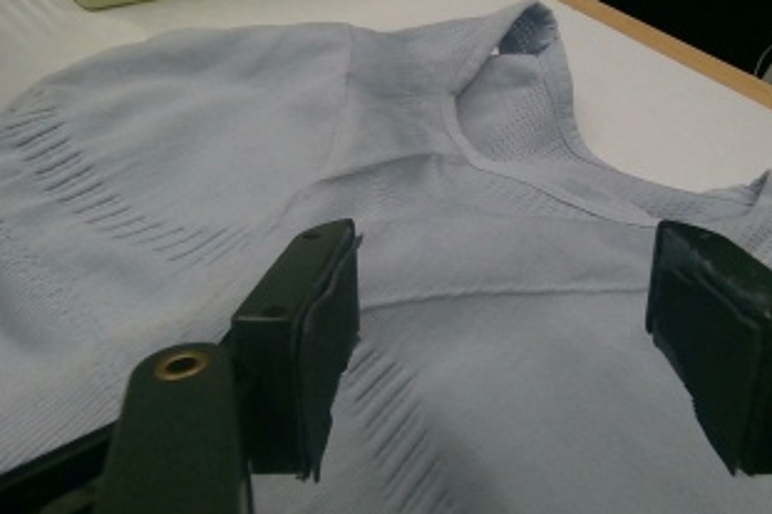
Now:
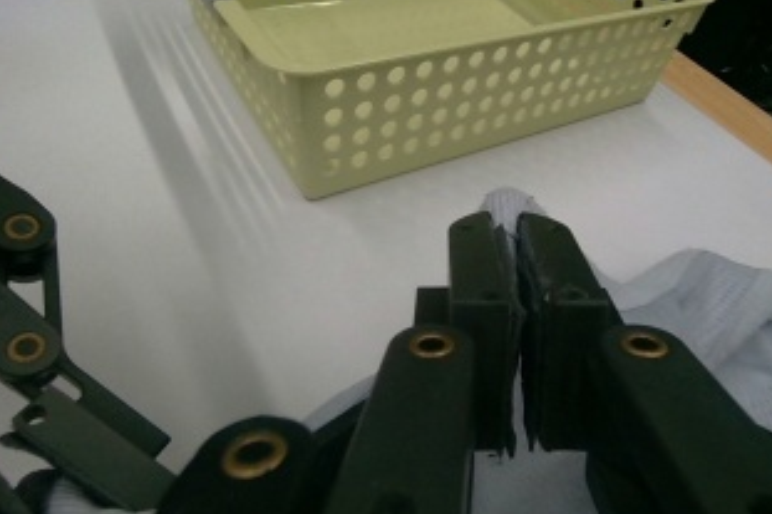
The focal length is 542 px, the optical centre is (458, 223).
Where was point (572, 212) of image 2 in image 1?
[349, 15]
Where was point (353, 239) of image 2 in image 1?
[137, 33]
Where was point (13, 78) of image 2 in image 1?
out of view
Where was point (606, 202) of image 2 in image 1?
[382, 9]
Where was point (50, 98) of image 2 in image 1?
out of view
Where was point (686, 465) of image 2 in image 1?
on the gripper
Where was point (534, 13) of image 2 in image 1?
out of view
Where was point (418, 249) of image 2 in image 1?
hidden
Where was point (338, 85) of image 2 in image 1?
out of view
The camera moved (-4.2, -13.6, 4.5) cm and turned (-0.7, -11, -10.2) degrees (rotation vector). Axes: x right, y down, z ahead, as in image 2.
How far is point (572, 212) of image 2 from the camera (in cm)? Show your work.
Match in image 1: (349, 15)
Lens distortion: small
Corrected for the turn = (349, 15) rotated by (0.7, 11, 10.2) degrees = (492, 3)
Parallax in y = 3 - 212 = -209 px
Pixels from centre = 3 - 223 = -220 px
Depth = (focal length * move down - pixels from centre * move ahead) / parallax = (542 * (-13.6) - (-220) * 4.5) / (-209) = (-7371.2 - (-990)) / (-209) = -6381.2 / (-209) = 30.5 cm
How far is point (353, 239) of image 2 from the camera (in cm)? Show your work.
Match in image 1: (137, 33)
Lens distortion: small
Corrected for the turn = (137, 33) rotated by (0.7, 11, 10.2) degrees = (298, 0)
Parallax in y = 0 - 239 = -239 px
Pixels from centre = 0 - 223 = -223 px
Depth = (focal length * move down - pixels from centre * move ahead) / parallax = (542 * (-13.6) - (-223) * 4.5) / (-239) = (-7371.2 - (-1003.5)) / (-239) = -6367.7 / (-239) = 26.6 cm
